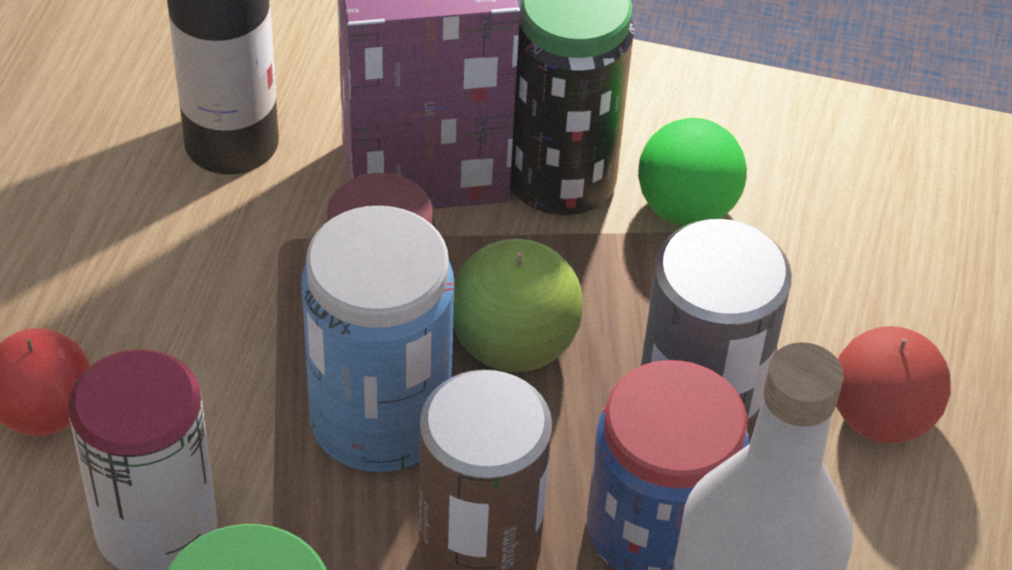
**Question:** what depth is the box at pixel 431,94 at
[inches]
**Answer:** 47.4 inches.

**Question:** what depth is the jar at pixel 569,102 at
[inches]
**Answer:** 47.3 inches.

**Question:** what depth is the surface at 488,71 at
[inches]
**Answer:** 47.2 inches.

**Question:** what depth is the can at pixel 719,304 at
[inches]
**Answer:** 43.3 inches.

